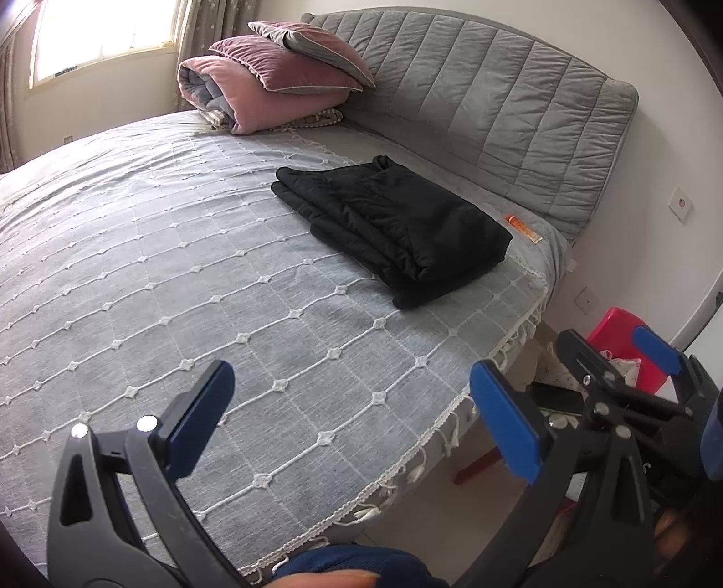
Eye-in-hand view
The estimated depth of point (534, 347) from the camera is 106 cm.
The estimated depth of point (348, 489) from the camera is 17 cm.
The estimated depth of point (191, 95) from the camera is 73 cm.
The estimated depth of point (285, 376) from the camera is 22 cm.
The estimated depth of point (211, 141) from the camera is 62 cm.
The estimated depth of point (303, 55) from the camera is 61 cm.
